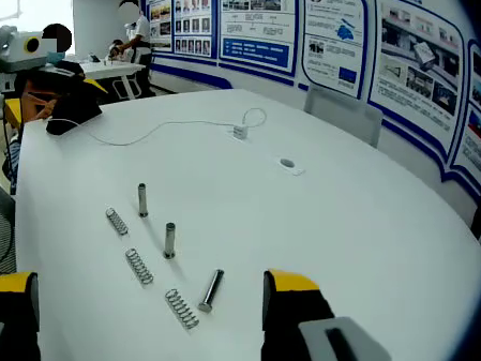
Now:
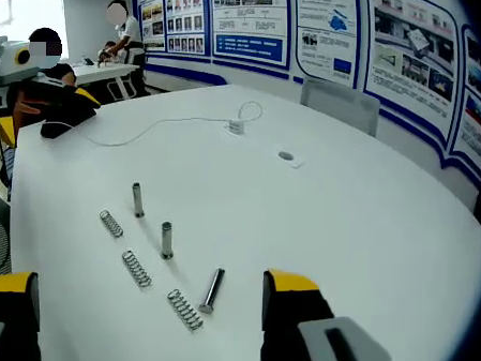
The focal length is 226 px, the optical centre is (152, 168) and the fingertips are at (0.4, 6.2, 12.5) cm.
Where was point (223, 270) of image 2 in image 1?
[222, 271]
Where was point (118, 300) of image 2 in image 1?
[121, 296]
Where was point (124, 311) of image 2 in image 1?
[126, 307]
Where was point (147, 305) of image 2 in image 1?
[148, 303]
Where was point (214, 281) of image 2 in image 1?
[213, 281]
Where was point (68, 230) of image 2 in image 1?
[73, 227]
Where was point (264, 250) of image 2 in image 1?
[262, 252]
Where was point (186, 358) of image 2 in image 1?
[185, 354]
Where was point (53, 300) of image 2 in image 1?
[52, 300]
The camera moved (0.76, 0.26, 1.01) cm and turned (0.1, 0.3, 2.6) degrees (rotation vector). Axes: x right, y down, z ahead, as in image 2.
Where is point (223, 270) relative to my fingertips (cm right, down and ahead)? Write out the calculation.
In image 1: (222, 271)
Lens distortion: too large to triangulate
Depth by eye ≈ 24.4 cm
Right of the camera ≈ 8.7 cm
Down from the camera ≈ 12.4 cm
Offset = (right, down, depth) - fingertips = (8.7, 12.4, 24.4) - (0.4, 6.2, 12.5) = (8.3, 6.2, 11.9) cm
Between the fingers? no
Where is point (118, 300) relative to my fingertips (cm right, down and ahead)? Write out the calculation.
In image 1: (121, 296)
Lens distortion: too large to triangulate
Depth by eye ≈ 22.7 cm
Right of the camera ≈ -3.9 cm
Down from the camera ≈ 15.3 cm
Offset = (right, down, depth) - fingertips = (-3.9, 15.3, 22.7) - (0.4, 6.2, 12.5) = (-4.3, 9.1, 10.2) cm
Between the fingers? no
